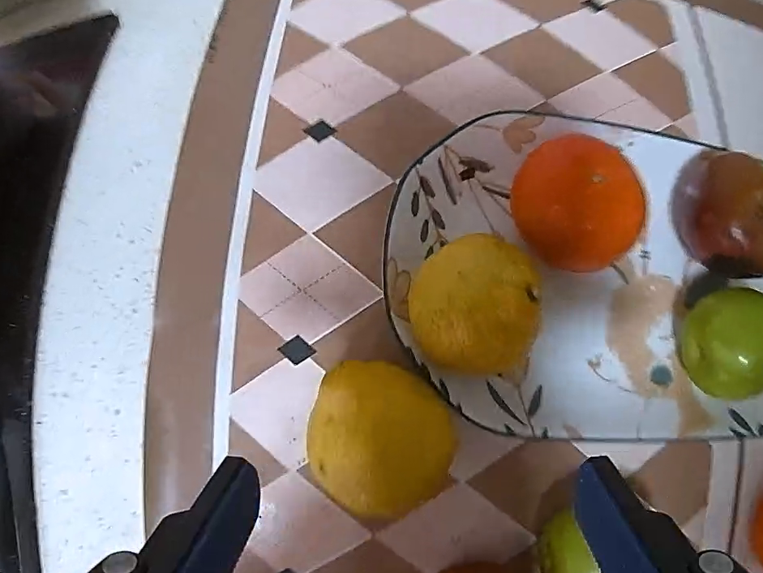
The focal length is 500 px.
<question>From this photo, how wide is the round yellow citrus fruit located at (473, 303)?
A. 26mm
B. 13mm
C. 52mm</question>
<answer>C. 52mm</answer>
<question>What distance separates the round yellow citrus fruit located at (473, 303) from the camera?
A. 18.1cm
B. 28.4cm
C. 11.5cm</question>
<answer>A. 18.1cm</answer>
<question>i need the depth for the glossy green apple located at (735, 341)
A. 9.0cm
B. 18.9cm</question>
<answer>B. 18.9cm</answer>
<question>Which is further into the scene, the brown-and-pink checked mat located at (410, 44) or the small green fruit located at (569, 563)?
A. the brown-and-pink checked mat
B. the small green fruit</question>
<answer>A. the brown-and-pink checked mat</answer>
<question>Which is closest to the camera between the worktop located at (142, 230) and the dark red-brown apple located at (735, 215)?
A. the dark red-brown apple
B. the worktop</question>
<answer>A. the dark red-brown apple</answer>
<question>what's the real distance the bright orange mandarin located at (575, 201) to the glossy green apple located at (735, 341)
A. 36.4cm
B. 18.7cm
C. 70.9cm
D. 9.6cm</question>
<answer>D. 9.6cm</answer>
